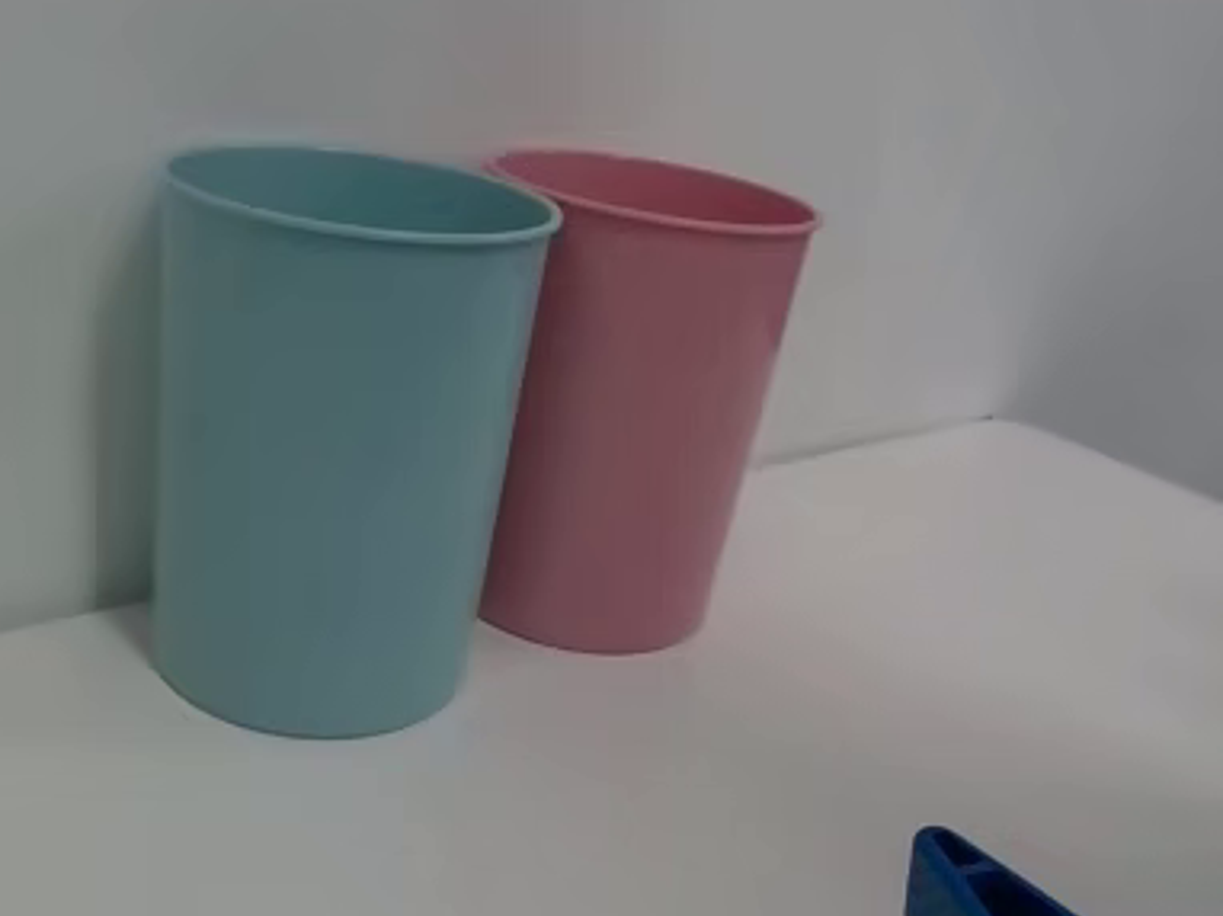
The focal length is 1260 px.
Operator: If the goal is to get the light blue bin @ <340, 392> farther from the photo's vertical midline, should I tap its left or right side?
Robot: right
Operator: Turning the picture 90 degrees clockwise into portrait, which half would hold the light blue bin @ <340, 392>, the bottom or top?
Robot: top
